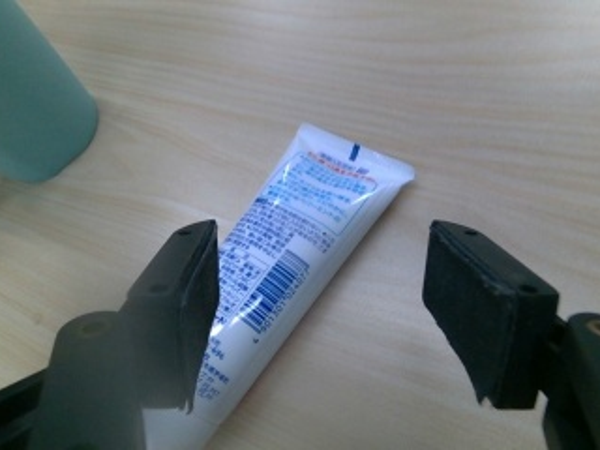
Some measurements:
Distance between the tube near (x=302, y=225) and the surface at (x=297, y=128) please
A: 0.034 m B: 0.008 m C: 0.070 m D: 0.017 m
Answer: C
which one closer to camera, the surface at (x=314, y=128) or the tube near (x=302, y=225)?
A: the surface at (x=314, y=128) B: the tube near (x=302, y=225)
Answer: B
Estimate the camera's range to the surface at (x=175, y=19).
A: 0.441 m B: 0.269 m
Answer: B
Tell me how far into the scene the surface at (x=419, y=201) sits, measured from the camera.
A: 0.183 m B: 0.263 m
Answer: A
